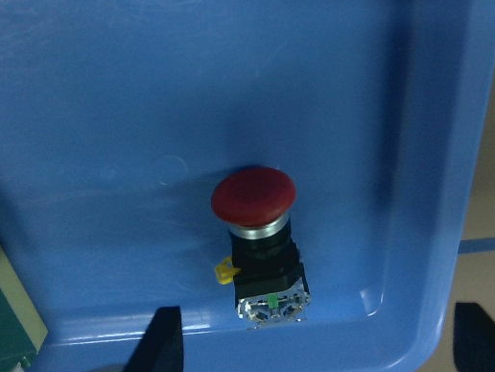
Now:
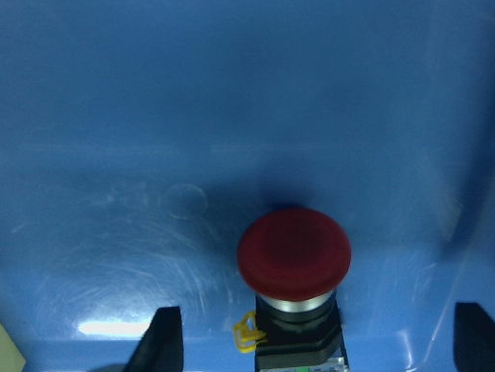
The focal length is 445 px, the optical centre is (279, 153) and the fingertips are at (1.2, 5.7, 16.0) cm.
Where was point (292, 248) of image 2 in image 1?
[252, 190]
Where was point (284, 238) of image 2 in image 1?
[246, 185]
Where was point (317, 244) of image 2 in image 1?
[270, 186]
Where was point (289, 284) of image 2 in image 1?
[250, 212]
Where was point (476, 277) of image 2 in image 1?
[400, 236]
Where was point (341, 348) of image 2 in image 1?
[302, 278]
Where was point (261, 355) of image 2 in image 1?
[238, 284]
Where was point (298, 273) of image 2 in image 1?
[257, 205]
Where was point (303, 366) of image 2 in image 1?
[272, 293]
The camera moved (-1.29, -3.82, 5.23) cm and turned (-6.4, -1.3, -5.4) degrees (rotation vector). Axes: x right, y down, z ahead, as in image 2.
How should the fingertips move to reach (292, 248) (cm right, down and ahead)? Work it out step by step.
Match in image 1: (252, 190)
Lens distortion: small
With the camera's turn undone = (252, 190) rotated by (6.4, 1.3, 5.4) degrees = (261, 138)
Disparity in y = 138 - 248 = -110 px
Pixels from centre = 138 - 153 = -15 px
Depth = (focal length × move down - pixels from centre × move ahead) / disparity = (445 × (-3.82) - (-15) × 5.23) / (-110) = (-1699.9 - (-78.45)) / (-110) = -1621.45 / (-110) = 14.7 cm
Right of the camera = (x - centre x) × depth / focal length = (292 - 279) × 14.7 / 445 = 0.4 cm
Down from the camera = (y - centre y) × depth / focal length = (248 - 153) × 14.7 / 445 = 3.1 cm
From the fingertips = (right, down, depth) - fingertips = (0.4, 3.1, 14.7) - (1.2, 5.7, 16.0) = (-0.8, -2.6, -1.3) cm
Between the fingers? no
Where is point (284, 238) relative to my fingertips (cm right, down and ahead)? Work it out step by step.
Match in image 1: (246, 185)
Lens distortion: small
With the camera's turn undone = (246, 185) rotated by (6.4, 1.3, 5.4) degrees = (256, 133)
Disparity in y = 133 - 238 = -105 px
Pixels from centre = 133 - 153 = -20 px
Depth = (focal length × move down - pixels from centre × move ahead) / disparity = (445 × (-3.82) - (-20) × 5.23) / (-105) = (-1699.9 - (-104.6)) / (-105) = -1595.3 / (-105) = 15.2 cm
Right of the camera = (x - centre x) × depth / focal length = (284 - 279) × 15.2 / 445 = 0.2 cm
Down from the camera = (y - centre y) × depth / focal length = (238 - 153) × 15.2 / 445 = 2.9 cm
From the fingertips = (right, down, depth) - fingertips = (0.2, 2.9, 15.2) - (1.2, 5.7, 16.0) = (-1.0, -2.8, -0.8) cm
Between the fingers? no
